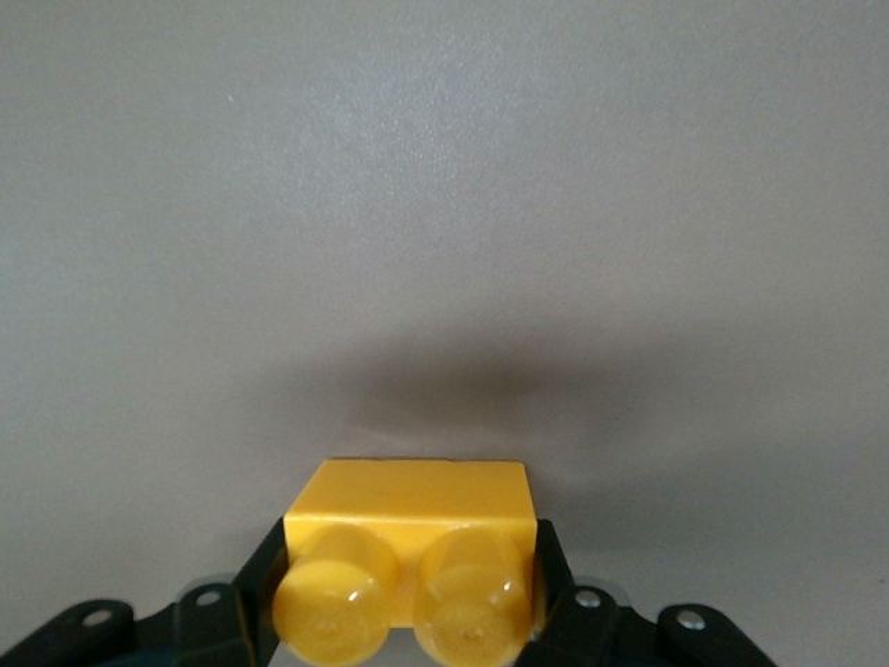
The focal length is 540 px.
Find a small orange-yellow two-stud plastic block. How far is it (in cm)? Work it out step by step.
Position in the image: (421, 545)
Edges: (291, 562), (533, 565)
Span in the image = sqrt((533 - 291)^2 + (565 - 562)^2) = 242 px
Physical span ≈ 5.8 cm
Distance = focal length * physical span / span in the image = 540 * 5.8 / 242 = 12.9 cm
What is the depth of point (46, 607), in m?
0.18
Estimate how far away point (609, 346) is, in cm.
15.8
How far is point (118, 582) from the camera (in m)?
0.18
